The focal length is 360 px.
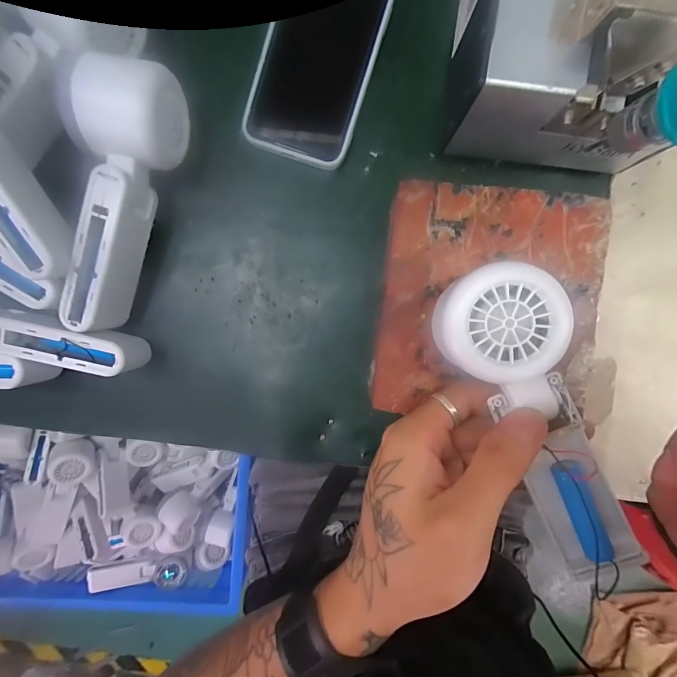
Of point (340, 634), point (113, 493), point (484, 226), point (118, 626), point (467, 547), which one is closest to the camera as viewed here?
point (467, 547)

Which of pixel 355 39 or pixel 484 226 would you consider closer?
pixel 484 226

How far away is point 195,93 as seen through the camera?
252mm

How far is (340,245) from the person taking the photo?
0.846ft

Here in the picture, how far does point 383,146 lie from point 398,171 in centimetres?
2.0

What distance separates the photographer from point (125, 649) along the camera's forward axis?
40.68 inches

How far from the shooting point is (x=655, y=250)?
0.831 feet

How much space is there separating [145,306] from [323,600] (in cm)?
22.4

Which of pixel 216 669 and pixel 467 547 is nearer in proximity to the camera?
pixel 467 547

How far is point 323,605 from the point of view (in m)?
0.20

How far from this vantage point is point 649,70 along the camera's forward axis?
0.17 meters

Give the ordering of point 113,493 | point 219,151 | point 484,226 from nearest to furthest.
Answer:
point 484,226
point 219,151
point 113,493

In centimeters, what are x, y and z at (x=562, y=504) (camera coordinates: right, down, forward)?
(11.9, 8.8, 18.9)

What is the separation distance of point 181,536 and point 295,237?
1.947ft

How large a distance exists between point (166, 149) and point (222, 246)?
0.07 meters

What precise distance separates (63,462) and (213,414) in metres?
0.40

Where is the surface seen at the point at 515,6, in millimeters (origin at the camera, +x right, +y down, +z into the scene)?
(85, -159, 170)

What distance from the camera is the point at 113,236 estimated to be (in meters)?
0.22

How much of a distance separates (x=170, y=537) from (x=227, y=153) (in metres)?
0.62

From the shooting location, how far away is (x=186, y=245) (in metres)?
0.26

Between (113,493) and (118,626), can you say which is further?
(118,626)

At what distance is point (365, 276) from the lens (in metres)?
0.26

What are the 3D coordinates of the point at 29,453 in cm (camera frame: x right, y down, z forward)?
(-44.9, 16.7, 51.6)
